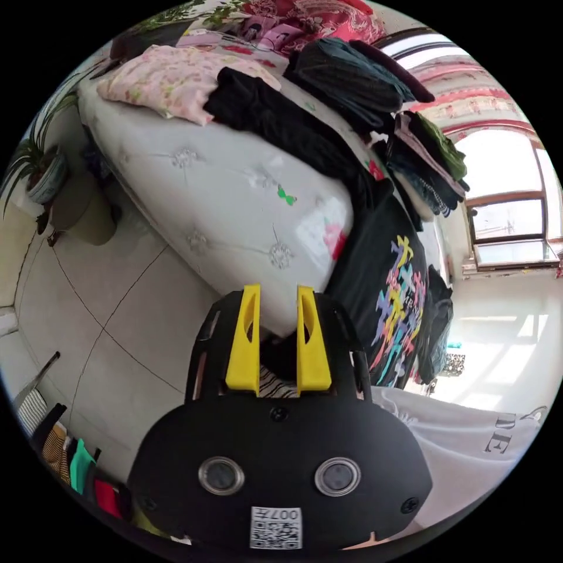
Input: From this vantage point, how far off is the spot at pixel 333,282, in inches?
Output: About 12.1 inches.
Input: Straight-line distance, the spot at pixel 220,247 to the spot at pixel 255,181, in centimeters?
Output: About 12.6 centimeters.
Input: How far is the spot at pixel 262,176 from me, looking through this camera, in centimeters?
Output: About 24.3 centimeters.
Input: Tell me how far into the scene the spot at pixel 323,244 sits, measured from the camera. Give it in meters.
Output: About 0.307 meters.
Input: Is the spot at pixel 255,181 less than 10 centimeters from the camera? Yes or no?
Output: No.
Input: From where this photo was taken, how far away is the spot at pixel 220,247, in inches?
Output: About 8.5 inches.
